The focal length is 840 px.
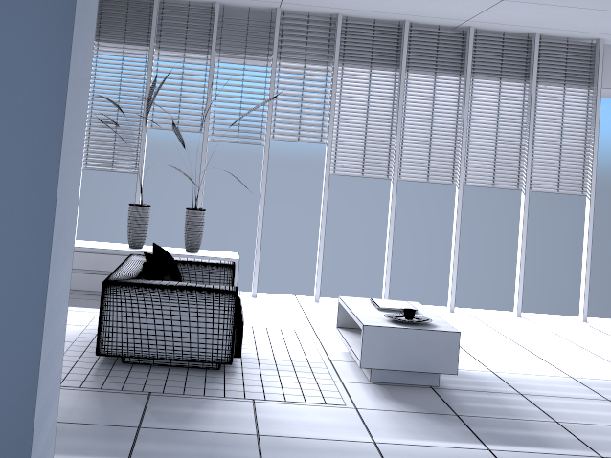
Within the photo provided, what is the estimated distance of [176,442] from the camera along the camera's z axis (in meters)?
4.26

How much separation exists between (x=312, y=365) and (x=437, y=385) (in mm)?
870

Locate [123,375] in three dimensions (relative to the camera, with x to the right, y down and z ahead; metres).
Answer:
(-1.13, 0.90, 5.37)

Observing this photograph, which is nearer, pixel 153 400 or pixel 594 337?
pixel 153 400

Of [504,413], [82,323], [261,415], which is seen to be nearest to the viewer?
[261,415]

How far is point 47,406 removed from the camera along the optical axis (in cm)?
245

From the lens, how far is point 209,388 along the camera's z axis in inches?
207

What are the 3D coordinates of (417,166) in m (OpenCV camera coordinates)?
(1.20, -0.67, 9.12)

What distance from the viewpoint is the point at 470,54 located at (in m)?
8.94

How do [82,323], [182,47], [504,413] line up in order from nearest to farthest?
1. [504,413]
2. [82,323]
3. [182,47]

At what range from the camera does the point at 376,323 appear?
576 centimetres

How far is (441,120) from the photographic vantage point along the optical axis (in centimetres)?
911

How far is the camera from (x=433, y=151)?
9108mm

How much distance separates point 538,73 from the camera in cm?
915

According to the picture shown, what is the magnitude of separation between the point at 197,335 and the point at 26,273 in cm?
302

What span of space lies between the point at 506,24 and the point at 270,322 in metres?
3.95

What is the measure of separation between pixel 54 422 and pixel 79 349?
3451 millimetres

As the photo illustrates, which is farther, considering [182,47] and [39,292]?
[182,47]

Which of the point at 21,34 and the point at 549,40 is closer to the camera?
the point at 21,34

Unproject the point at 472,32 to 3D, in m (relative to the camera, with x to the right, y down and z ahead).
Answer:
(1.80, -2.10, 8.93)

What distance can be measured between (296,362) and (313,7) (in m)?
4.02

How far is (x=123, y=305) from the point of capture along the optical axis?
5507 mm

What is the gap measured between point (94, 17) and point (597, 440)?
3.80 metres
